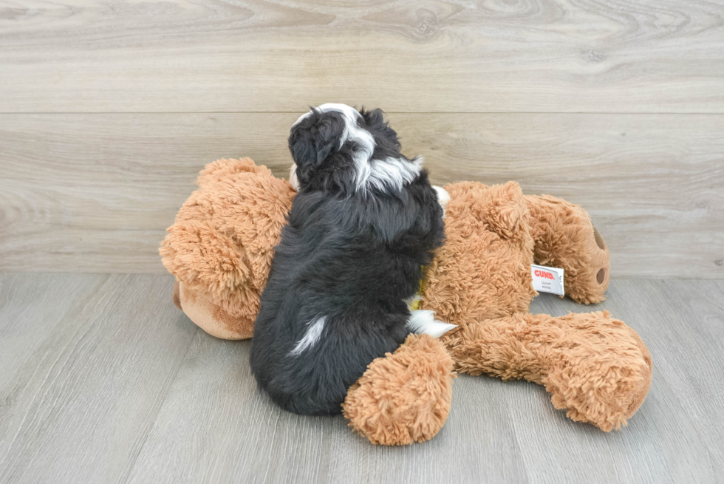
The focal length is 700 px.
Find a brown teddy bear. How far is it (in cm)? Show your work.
Position in the image: (451, 287)
Edge pixels: (167, 239), (647, 350)
Apparent span = sqrt((647 - 167)^2 + (350 - 239)^2) = 493 px
Real span: about 44.0 cm
Distance from the camera = focal length * real span / apparent span = 700 * 44.0 / 493 = 62.5 cm
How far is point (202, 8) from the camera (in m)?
0.685
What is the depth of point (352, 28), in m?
0.685
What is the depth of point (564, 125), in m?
0.724
